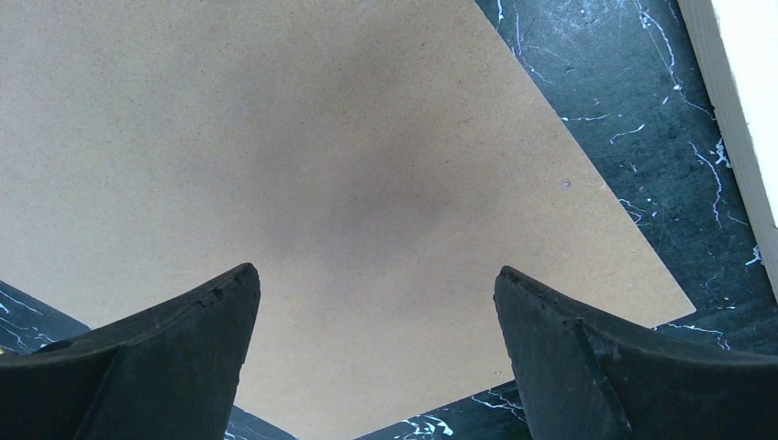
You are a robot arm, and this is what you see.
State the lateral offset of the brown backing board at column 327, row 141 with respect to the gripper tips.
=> 0.021 meters to the left, roughly.
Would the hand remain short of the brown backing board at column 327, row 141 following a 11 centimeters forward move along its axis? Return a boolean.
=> False
